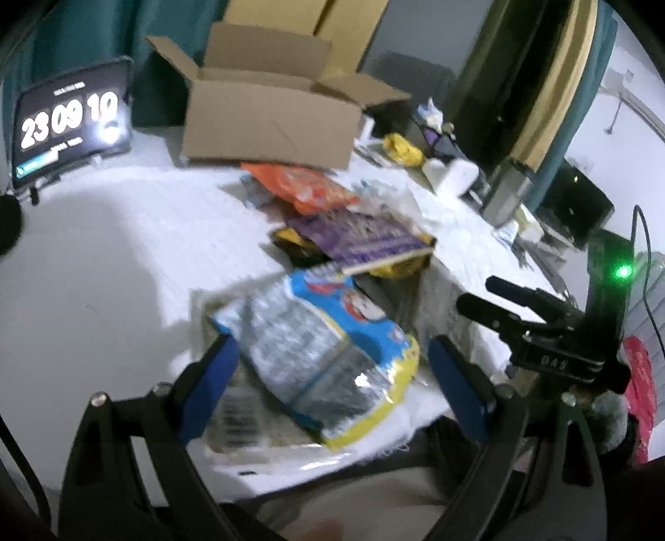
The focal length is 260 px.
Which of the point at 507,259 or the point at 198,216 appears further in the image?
the point at 507,259

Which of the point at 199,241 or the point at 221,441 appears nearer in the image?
the point at 221,441

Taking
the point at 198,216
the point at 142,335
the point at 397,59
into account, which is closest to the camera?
the point at 142,335

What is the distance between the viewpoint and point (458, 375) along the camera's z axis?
0.262 feet

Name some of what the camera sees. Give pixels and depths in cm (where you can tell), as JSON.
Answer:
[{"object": "orange bag", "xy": [308, 187], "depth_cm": 27.0}, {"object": "flat grey-green pack", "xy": [241, 420], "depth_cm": 12.1}, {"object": "purple pack", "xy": [362, 237], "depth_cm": 22.8}, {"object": "clock", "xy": [71, 121]}, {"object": "open cardboard box", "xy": [270, 125], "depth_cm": 31.1}]

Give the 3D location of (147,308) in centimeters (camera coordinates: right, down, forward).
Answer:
(-14.9, 3.2, 16.9)

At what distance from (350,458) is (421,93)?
1253mm

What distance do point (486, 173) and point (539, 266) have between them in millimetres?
729

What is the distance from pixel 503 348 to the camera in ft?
0.832

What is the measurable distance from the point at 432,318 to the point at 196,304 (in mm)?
201

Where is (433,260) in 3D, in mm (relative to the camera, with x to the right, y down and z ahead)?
(109, -9, 255)

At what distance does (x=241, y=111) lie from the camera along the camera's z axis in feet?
0.924

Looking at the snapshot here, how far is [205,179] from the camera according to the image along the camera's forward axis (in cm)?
30.5

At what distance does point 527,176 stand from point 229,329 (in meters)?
0.598

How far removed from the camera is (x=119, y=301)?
160 millimetres

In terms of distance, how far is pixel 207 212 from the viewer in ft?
0.871

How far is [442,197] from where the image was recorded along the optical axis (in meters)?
0.511

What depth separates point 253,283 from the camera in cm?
22.5
